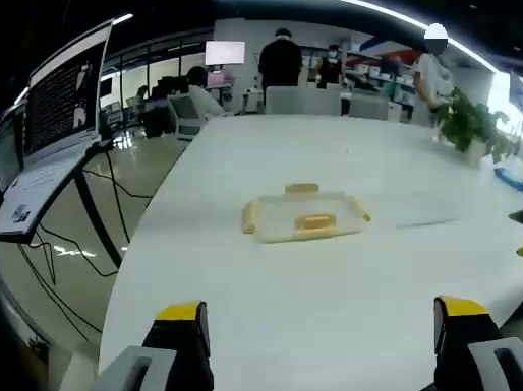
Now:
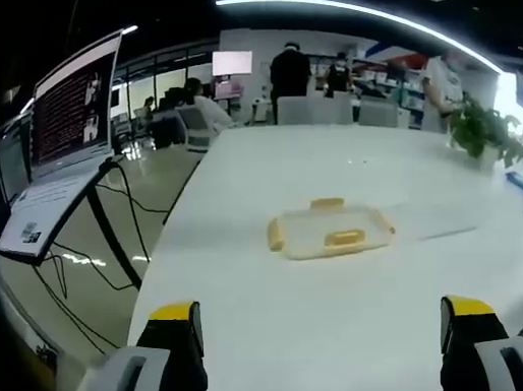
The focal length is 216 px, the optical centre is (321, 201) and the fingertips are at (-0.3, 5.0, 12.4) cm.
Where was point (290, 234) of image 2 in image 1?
[263, 217]
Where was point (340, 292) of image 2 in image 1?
[309, 276]
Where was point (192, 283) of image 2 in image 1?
[169, 265]
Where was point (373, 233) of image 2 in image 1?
[347, 219]
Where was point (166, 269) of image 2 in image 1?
[144, 251]
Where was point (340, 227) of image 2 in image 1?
[311, 212]
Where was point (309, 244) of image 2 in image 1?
[281, 227]
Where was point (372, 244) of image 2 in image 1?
[346, 230]
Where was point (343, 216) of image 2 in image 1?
[317, 202]
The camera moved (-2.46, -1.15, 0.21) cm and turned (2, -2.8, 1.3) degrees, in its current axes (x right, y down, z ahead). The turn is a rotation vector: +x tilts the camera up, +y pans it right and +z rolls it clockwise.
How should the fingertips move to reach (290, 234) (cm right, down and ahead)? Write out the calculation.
Match in image 1: (263, 217)
Lens distortion: small
With the camera's turn undone = (263, 217) rotated by (-2, 2.8, -1.3) degrees = (274, 226)
Parallax in x = 274 − 290 = -16 px
Pixels from centre = 274 − 321 = -47 px
Depth = (focal length × move right − pixels from centre × move ahead) ÷ parallax = (216 × (-2.46) − (-47) × 0.21) ÷ (-16) = (-531.36 − (-9.87)) ÷ (-16) = -521.49 ÷ (-16) = 32.6 cm
Right of the camera = (x − centre x) × depth ÷ focal length = (290 − 321) × 32.6 ÷ 216 = -4.7 cm
Down from the camera = (y − centre y) × depth ÷ focal length = (234 − 201) × 32.6 ÷ 216 = 5.0 cm
Offset = (right, down, depth) − fingertips = (-4.7, 5.0, 32.6) − (-0.3, 5.0, 12.4) = (-4.4, 0.0, 20.2) cm
Would the fingertips close on that exact spot? no
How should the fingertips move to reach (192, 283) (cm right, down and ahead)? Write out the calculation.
Match in image 1: (169, 265)
Lens distortion: too large to triangulate
Estimated depth ≈ 23.6 cm
Right of the camera ≈ -17.2 cm
Down from the camera ≈ 11.0 cm
Offset = (right, down, depth) − fingertips = (-17.2, 11.0, 23.6) − (-0.3, 5.0, 12.4) = (-16.9, 6.0, 11.2) cm
Would the fingertips close on that exact spot? no
